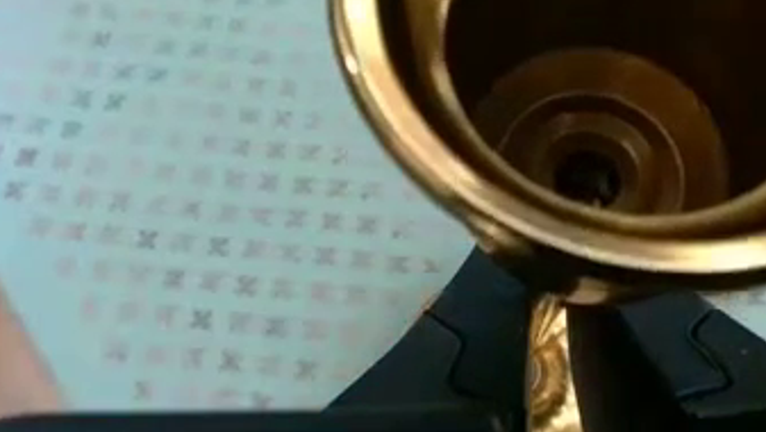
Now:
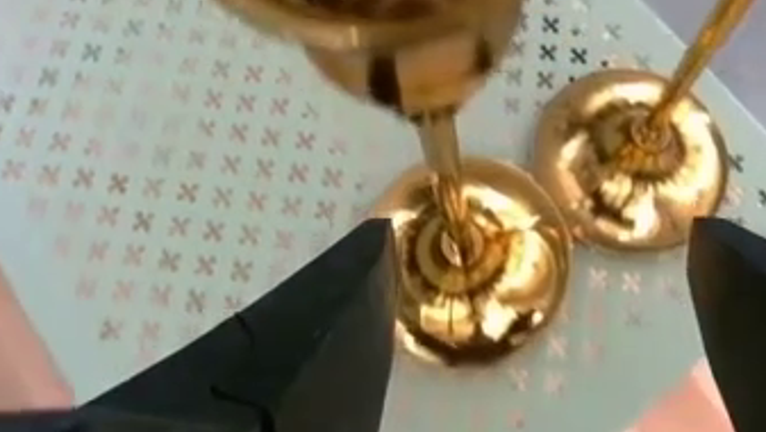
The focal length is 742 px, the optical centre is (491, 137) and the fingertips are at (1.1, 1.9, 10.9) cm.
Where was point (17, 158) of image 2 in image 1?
[41, 213]
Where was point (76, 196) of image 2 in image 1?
[103, 253]
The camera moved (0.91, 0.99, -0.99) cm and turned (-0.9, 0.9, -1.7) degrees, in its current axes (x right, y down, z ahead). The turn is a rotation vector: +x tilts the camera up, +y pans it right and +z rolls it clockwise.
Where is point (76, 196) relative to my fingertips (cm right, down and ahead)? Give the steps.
Match in image 1: (103, 253)
Lens distortion: small
With the camera's turn undone = (103, 253) rotated by (0.9, -0.9, 1.7) degrees = (86, 230)
Parallax in y = 230 - 196 = 34 px
Pixels from centre = 230 - 137 = 93 px
Depth = (focal length · move down - pixels from centre · move ahead) / parallax = (742 · 0.99 - 93 · (-0.99)) / 34 = (734.58 - (-92.07)) / 34 = 826.65 / 34 = 24.3 cm
Right of the camera = (x - centre x) · depth / focal length = (76 - 491) · 24.3 / 742 = -13.6 cm
Down from the camera = (y - centre y) · depth / focal length = (196 - 137) · 24.3 / 742 = 1.9 cm
Offset = (right, down, depth) - fingertips = (-13.6, 1.9, 24.3) - (1.1, 1.9, 10.9) = (-14.7, 0.0, 13.4) cm
Would the fingertips close on that exact spot? no
